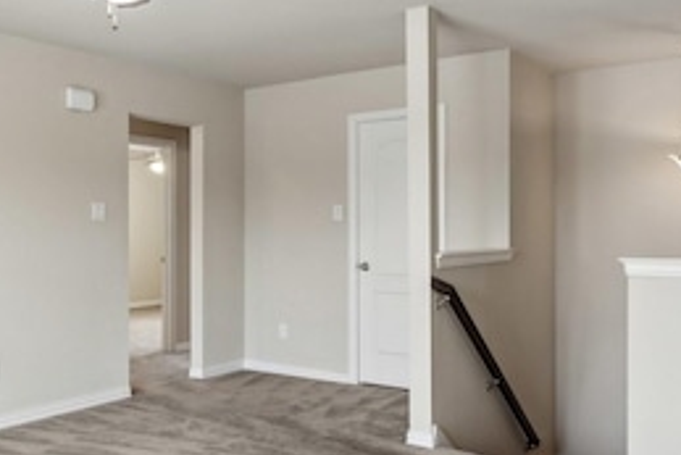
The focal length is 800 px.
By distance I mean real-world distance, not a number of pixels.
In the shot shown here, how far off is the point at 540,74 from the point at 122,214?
10.4ft

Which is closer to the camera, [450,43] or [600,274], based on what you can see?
[450,43]

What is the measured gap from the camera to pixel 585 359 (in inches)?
257

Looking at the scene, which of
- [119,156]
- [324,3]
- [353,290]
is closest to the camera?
[324,3]

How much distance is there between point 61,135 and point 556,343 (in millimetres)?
4048

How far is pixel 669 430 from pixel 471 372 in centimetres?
135

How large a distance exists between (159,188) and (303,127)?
5137 millimetres

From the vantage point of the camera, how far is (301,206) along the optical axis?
6.45 m

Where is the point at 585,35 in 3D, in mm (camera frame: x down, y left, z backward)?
(-1169, -1408, -5322)

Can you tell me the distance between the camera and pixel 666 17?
498 cm

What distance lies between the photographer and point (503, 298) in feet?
18.5

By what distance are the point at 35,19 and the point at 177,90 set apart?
176 cm

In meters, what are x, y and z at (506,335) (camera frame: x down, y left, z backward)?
(0.71, -1.03, -5.71)

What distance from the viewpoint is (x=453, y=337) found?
15.8 feet

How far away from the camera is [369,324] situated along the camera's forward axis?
619 cm

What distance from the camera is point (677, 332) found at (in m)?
3.90

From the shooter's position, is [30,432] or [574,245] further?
[574,245]

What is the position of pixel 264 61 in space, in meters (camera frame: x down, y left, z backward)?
(-1.17, 0.56, -5.62)

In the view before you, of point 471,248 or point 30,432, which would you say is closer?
point 30,432

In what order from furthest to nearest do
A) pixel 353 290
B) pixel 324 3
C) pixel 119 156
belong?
pixel 353 290, pixel 119 156, pixel 324 3

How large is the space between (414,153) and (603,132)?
7.89ft

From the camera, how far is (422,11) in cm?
447

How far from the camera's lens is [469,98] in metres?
5.74
